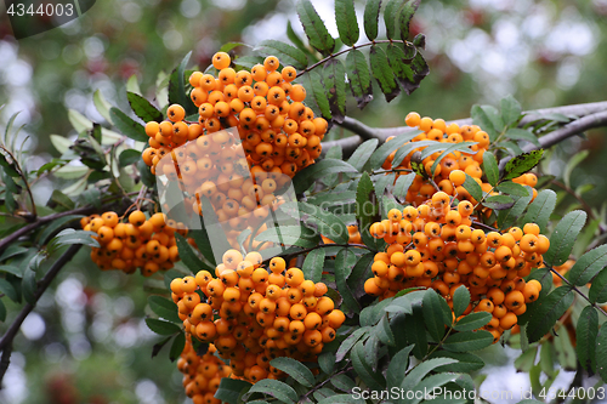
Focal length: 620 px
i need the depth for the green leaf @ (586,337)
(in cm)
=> 32.5 centimetres
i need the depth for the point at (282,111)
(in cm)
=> 32.3 centimetres
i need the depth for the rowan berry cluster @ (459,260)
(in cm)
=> 30.6 centimetres
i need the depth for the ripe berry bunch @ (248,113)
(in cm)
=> 31.5 centimetres
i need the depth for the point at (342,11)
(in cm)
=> 37.1 centimetres
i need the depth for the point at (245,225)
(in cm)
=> 34.3 centimetres
